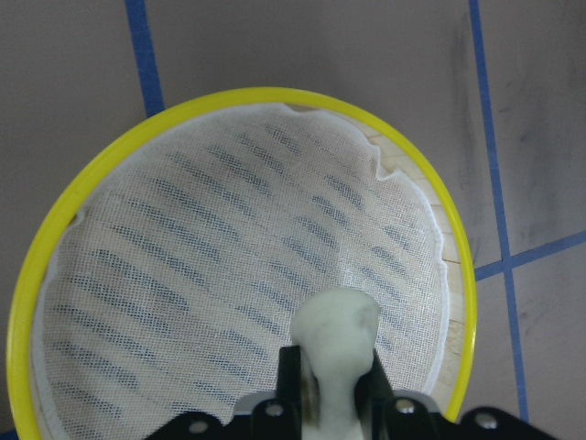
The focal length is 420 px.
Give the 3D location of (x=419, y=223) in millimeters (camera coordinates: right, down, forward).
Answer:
(71, 2, 245)

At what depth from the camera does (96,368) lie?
0.633 ft

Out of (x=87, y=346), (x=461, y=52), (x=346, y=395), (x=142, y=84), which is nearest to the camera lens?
(x=346, y=395)

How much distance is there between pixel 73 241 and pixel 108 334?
45 millimetres

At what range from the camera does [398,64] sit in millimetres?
285

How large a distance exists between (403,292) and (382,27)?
0.564 feet

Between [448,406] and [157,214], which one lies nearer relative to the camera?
[157,214]

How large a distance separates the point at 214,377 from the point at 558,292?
1.001 ft

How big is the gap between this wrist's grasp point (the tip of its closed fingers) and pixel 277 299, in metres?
0.075

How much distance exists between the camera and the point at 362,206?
243mm

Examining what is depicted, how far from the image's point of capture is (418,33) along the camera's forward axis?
0.291 metres

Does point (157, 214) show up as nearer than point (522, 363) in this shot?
Yes

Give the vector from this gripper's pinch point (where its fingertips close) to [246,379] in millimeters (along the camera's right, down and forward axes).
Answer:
(-38, 27, 64)

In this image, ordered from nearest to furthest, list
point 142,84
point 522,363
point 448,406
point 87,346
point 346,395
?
point 346,395 → point 87,346 → point 142,84 → point 448,406 → point 522,363

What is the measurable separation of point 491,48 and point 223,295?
272 mm

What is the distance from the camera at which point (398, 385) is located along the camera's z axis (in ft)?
0.840

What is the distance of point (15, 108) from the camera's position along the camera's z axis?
194 millimetres

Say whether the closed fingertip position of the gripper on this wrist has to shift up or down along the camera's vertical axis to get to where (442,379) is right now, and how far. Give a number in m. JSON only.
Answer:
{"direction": "down", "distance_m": 0.036}

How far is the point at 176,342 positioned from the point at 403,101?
0.208 meters

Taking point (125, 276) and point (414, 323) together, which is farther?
point (414, 323)

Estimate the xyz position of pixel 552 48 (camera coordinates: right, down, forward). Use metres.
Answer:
(0.213, -0.143, 0.352)

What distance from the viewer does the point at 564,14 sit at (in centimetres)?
35.8

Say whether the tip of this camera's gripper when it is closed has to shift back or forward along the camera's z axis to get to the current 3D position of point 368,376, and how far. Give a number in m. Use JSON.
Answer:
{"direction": "back", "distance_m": 0.025}

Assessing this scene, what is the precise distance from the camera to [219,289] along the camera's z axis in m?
0.217

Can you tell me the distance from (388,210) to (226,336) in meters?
0.114

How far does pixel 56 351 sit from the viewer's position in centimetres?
18.3

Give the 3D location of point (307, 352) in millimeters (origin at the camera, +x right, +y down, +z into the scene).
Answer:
(4, 48, 151)
